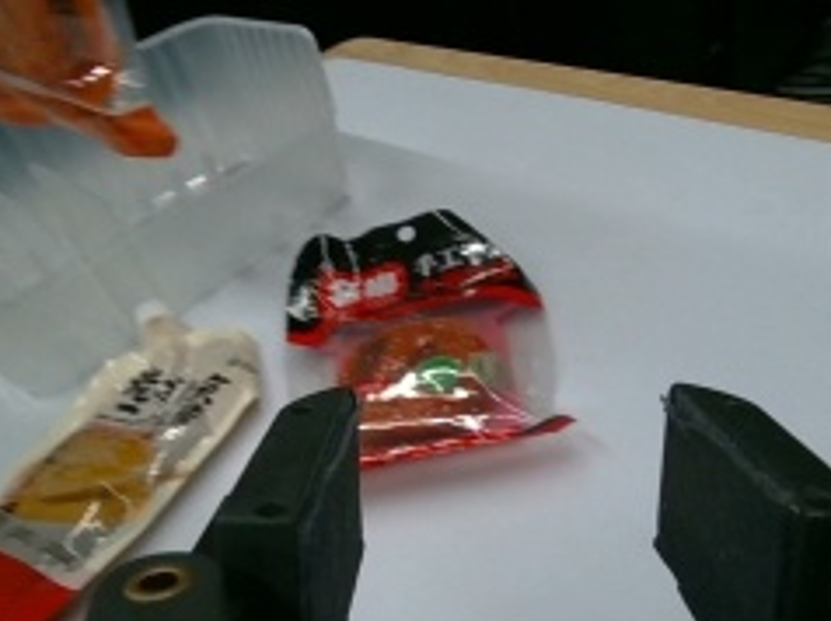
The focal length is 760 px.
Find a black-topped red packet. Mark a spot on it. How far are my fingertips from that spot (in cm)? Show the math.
Where the fingertips would meet: pixel (509, 435), depth ≈ 11.2 cm
Black-topped red packet: pixel (410, 298), depth ≈ 33.9 cm
Forward = object depth − fingertip depth = 33.9 − 11.2 = 22.7 cm
Right of the fingertips ≈ -2.6 cm
Down from the fingertips ≈ -4.8 cm
Total distance = √(forward² + right² + down²) = √(22.7² + (-2.6)² + (-4.8)²) = 23.3 cm
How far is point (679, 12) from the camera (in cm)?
155.6
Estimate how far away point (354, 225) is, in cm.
42.9
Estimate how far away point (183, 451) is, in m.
0.302
